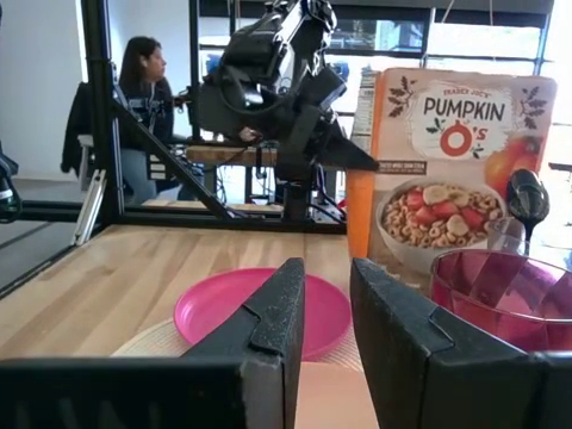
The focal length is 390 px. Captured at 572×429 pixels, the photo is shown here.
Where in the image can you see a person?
(143, 100)

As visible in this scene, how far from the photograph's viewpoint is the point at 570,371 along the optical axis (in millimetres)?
35

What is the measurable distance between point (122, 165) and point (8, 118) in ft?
14.10

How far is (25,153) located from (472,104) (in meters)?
4.87

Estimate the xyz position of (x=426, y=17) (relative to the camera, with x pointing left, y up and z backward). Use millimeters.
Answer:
(-1576, 2217, -4277)

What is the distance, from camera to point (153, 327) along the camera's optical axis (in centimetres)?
43.0

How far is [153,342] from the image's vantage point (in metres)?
0.41

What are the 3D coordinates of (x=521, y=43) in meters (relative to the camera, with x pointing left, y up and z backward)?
(-2.628, 1.908, -4.201)

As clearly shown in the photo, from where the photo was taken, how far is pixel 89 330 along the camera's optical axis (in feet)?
1.39

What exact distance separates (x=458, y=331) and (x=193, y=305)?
0.41m

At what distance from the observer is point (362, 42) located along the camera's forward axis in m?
4.32

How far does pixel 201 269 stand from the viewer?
58.2 centimetres

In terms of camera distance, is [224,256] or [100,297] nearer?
[100,297]

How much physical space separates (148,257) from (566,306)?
0.55 m

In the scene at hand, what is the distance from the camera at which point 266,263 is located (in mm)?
605

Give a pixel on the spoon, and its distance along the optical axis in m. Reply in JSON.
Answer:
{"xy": [527, 197], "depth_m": 0.378}

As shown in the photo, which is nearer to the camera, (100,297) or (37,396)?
(37,396)

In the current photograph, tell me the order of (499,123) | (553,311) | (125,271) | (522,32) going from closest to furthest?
(553,311)
(499,123)
(125,271)
(522,32)

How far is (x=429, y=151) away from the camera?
0.46 metres
